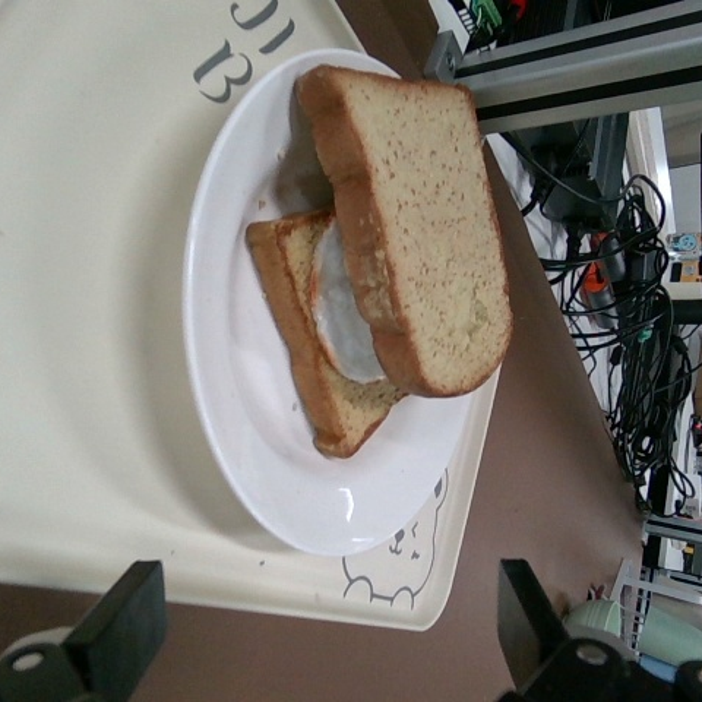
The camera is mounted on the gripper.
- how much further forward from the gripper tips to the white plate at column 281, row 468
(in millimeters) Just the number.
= 79
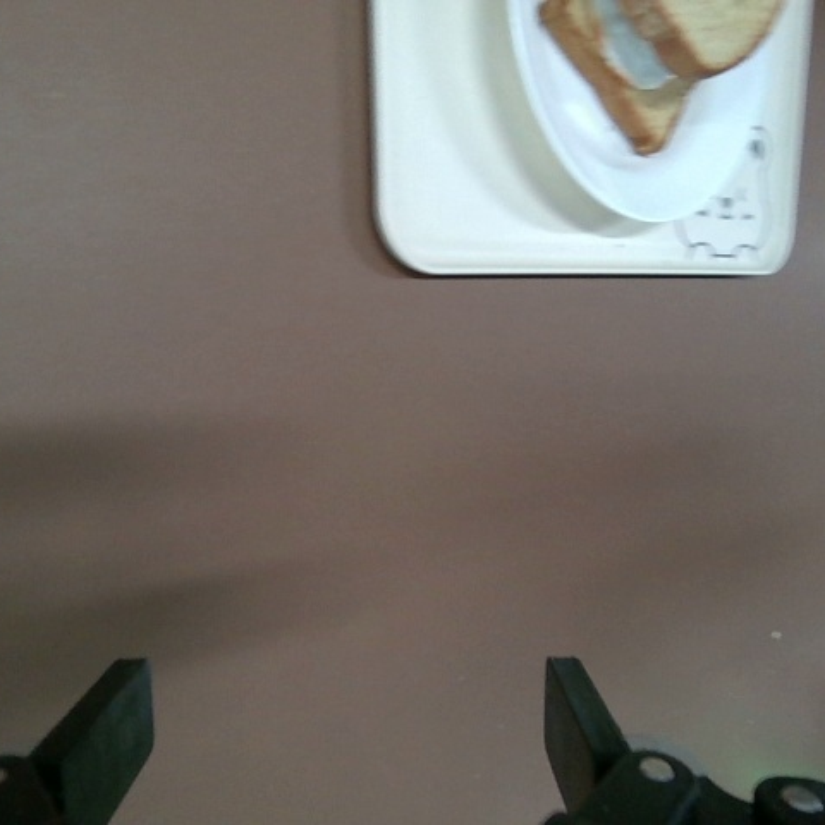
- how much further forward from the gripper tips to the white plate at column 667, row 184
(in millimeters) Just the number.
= 286
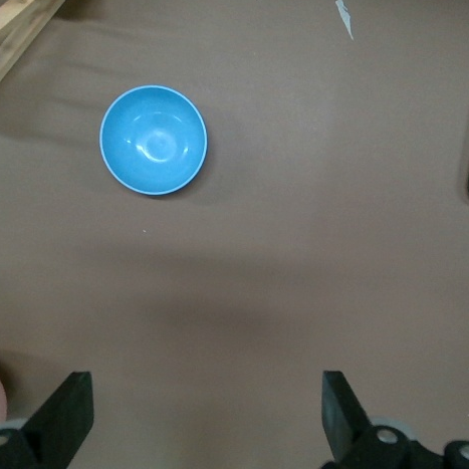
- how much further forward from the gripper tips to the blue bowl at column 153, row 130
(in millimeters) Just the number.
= 372
